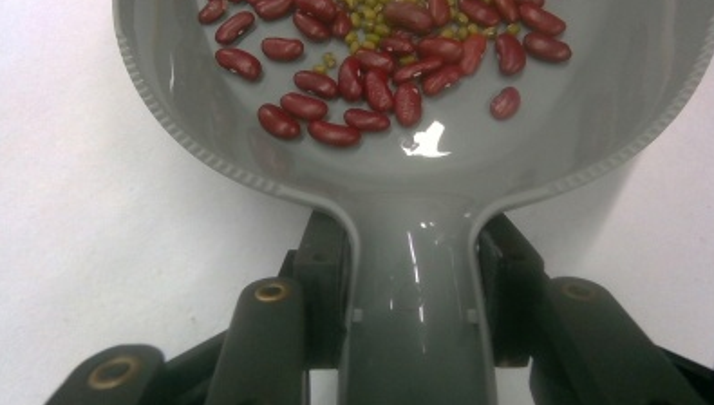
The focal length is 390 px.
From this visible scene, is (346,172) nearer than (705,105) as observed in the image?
Yes

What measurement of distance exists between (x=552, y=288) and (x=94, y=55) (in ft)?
0.62

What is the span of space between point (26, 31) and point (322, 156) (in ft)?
0.52

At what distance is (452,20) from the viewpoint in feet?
0.42

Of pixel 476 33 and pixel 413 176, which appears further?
pixel 476 33

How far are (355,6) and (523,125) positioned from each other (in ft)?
0.22

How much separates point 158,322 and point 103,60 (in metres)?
0.11

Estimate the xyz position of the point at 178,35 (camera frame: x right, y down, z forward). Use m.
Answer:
(-0.052, -0.049, 0.115)

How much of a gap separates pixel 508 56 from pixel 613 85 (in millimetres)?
29

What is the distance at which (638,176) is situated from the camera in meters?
0.14

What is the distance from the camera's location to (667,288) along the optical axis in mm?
127

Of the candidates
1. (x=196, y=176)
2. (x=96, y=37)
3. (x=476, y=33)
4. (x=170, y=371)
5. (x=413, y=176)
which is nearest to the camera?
(x=170, y=371)

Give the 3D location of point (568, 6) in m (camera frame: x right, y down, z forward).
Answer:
(0.067, -0.063, 0.123)

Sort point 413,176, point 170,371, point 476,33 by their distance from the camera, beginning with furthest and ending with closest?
point 476,33 → point 413,176 → point 170,371

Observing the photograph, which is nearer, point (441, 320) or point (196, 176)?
point (441, 320)

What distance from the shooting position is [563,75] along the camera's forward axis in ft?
0.37

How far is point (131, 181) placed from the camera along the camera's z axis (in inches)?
5.67

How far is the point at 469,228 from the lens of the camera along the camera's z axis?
0.266ft

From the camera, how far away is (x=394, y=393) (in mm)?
68

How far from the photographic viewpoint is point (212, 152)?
0.08 meters

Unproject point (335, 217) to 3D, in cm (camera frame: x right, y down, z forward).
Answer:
(-0.5, 0.3, 8.5)

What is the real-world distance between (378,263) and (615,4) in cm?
10.5

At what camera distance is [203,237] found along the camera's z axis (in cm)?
13.6
